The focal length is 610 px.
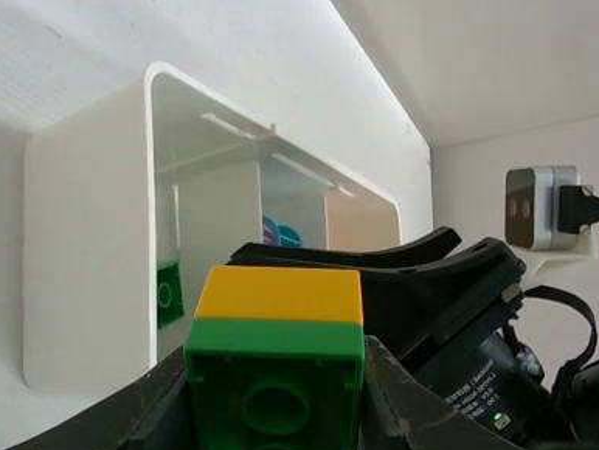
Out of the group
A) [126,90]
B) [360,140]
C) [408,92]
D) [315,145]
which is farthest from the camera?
[408,92]

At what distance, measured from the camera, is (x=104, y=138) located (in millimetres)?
256

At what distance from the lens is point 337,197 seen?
0.449m

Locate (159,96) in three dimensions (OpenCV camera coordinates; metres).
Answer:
(-0.062, -0.056, 0.278)

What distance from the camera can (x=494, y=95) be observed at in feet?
2.936

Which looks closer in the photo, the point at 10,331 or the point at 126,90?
the point at 126,90

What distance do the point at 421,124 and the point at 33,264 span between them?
78.1cm

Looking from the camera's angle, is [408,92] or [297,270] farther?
[408,92]

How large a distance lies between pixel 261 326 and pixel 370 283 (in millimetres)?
150

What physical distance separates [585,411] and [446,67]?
2.141 feet

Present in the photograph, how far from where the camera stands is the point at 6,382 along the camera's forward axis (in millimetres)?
268

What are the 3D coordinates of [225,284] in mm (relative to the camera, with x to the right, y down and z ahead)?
(-16, 13, 129)

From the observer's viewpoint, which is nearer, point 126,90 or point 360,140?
point 126,90

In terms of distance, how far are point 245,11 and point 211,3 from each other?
0.165ft

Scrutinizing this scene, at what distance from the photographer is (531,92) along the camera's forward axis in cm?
88.1

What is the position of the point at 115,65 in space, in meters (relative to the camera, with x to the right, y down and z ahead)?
(-0.107, -0.092, 0.365)

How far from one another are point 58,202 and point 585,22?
698 mm

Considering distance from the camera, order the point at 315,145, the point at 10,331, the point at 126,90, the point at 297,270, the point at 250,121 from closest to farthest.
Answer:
the point at 297,270 → the point at 126,90 → the point at 10,331 → the point at 250,121 → the point at 315,145

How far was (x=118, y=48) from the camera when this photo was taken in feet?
1.211

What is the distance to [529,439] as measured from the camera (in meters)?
0.276

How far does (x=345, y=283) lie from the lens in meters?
0.130

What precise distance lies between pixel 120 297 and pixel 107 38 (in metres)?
0.184

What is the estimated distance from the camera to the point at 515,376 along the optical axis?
0.279 meters
